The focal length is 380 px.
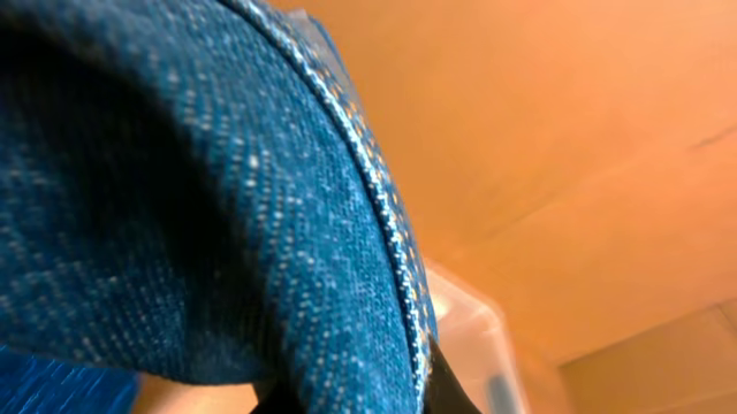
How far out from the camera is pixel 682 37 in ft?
1.474

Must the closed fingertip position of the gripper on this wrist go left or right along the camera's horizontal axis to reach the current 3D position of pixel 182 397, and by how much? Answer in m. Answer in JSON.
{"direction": "left", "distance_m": 0.161}

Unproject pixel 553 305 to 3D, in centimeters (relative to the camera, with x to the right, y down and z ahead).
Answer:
(44.0, 23.4, 89.0)

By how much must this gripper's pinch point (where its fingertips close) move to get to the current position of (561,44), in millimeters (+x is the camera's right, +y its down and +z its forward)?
(235, -234, 358)

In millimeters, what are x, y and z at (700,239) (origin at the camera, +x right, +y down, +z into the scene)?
(659, 64, 736)

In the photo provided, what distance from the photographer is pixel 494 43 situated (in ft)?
1.482

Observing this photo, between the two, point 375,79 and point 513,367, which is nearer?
point 375,79

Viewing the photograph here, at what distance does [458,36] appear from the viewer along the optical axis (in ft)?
1.464

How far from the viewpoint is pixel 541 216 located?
2.219 ft

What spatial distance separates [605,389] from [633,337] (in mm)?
162

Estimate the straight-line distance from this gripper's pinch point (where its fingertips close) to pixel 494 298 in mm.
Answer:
843

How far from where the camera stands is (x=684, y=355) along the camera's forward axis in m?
0.930

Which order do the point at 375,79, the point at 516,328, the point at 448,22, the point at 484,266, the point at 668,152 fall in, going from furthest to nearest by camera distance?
the point at 516,328, the point at 484,266, the point at 668,152, the point at 375,79, the point at 448,22

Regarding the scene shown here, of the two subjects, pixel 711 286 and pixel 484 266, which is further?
pixel 711 286

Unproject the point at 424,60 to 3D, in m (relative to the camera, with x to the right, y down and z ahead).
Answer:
(0.069, -0.185, 0.469)

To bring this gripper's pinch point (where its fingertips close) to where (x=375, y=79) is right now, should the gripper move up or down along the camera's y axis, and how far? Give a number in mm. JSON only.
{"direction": "up", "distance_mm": 201}

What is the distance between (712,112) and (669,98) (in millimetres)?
79

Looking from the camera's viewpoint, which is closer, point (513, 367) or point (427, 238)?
point (513, 367)

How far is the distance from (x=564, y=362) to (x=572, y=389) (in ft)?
0.242

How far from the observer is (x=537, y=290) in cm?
84.6

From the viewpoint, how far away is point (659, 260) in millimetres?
781

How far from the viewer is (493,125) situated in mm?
538

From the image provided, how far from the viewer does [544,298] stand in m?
0.870

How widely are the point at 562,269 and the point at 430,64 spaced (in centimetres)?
55.8

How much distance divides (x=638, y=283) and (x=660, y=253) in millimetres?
108

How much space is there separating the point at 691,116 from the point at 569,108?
185mm

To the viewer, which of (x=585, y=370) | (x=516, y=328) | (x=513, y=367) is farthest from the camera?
(x=585, y=370)
